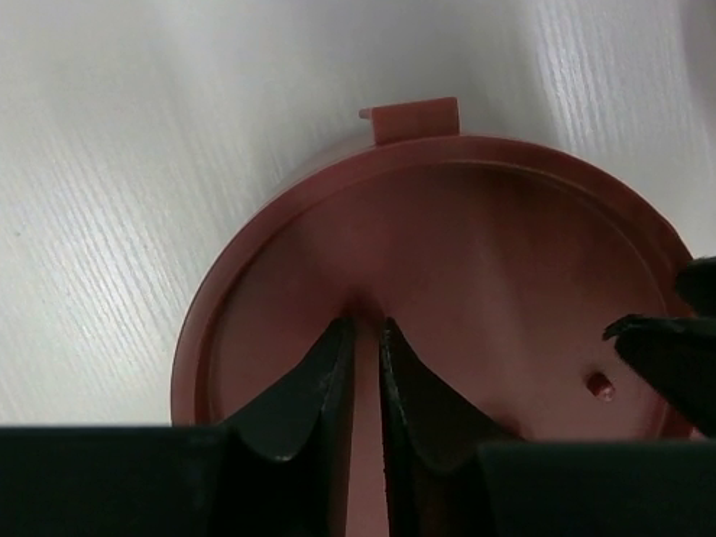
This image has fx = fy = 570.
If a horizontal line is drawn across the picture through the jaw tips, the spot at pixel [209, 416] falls below it.
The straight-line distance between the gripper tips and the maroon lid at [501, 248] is 4.2 centimetres.
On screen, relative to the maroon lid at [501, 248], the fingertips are lower.
